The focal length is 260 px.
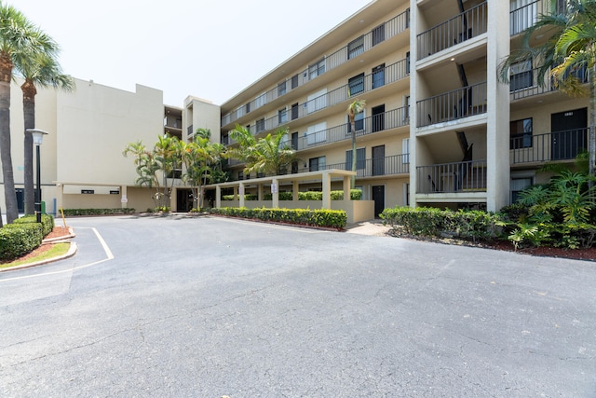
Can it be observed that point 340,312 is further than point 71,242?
No

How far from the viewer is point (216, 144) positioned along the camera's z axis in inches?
1083

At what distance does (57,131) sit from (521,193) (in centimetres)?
3835

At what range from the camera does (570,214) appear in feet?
25.7

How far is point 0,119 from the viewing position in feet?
31.4

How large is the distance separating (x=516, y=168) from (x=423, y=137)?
480 centimetres

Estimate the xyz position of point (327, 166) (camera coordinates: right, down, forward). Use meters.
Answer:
(2.47, -2.74, 21.61)

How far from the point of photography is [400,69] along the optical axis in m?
16.5

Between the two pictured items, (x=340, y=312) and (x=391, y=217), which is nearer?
(x=340, y=312)

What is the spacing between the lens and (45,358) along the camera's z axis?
276cm

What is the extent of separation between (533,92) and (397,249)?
10371 mm

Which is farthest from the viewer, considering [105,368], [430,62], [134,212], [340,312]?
[134,212]

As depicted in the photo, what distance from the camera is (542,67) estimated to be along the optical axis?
951 cm

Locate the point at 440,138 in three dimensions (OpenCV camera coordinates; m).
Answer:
(7.00, -2.99, 12.67)

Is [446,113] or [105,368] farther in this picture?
[446,113]

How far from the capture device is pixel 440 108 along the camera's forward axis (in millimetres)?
13281

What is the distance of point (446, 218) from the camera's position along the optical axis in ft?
33.2

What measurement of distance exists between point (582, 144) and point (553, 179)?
13.0ft

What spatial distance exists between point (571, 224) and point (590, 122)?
390 cm

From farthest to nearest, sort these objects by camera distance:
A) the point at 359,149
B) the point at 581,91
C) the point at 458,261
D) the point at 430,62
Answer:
the point at 359,149, the point at 430,62, the point at 581,91, the point at 458,261

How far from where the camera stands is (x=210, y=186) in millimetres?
28828

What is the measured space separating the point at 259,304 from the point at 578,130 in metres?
15.1

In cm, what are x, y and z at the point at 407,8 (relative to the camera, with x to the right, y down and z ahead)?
(679, -1179, 1595)
